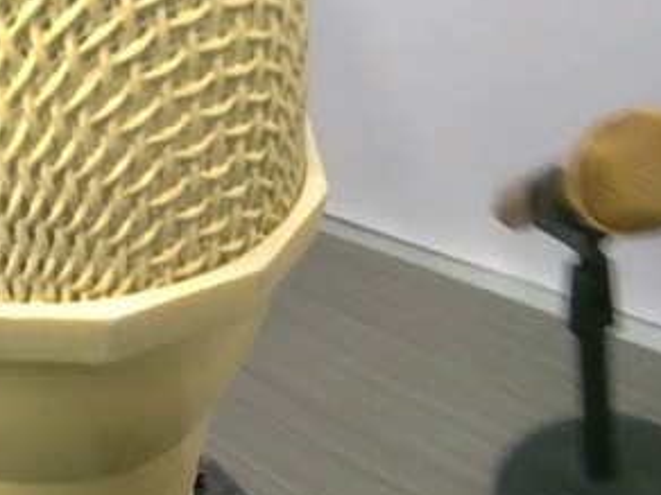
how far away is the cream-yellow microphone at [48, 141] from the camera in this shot 72 mm
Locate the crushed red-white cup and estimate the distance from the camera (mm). not in frame
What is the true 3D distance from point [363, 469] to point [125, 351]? 581 mm
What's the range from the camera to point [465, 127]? 761 mm
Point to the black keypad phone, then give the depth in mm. no black keypad phone in this image
